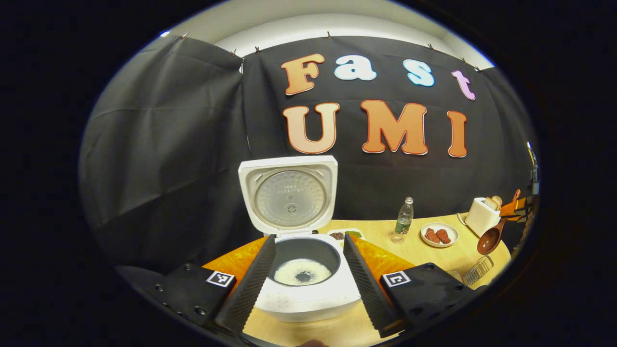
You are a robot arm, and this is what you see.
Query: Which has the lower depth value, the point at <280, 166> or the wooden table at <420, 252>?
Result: the point at <280, 166>
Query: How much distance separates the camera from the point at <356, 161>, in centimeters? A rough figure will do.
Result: 79 centimeters
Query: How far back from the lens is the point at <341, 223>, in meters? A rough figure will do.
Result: 0.77 meters
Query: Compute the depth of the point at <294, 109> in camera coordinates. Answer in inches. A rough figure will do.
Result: 34 inches
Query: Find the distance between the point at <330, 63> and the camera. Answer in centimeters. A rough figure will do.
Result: 68 centimeters
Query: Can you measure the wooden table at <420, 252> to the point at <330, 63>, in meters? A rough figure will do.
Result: 1.19 meters
